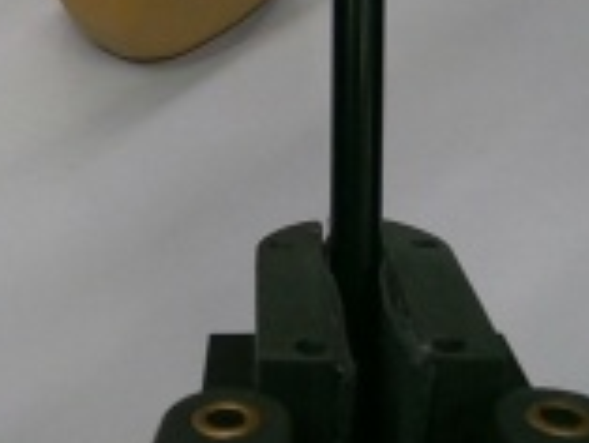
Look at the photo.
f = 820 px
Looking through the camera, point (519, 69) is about 26.9 cm away.
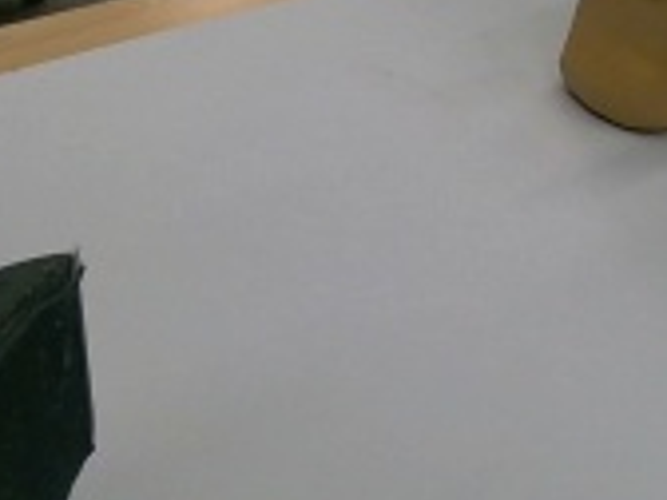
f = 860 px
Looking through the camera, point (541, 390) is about 26.0 cm away.
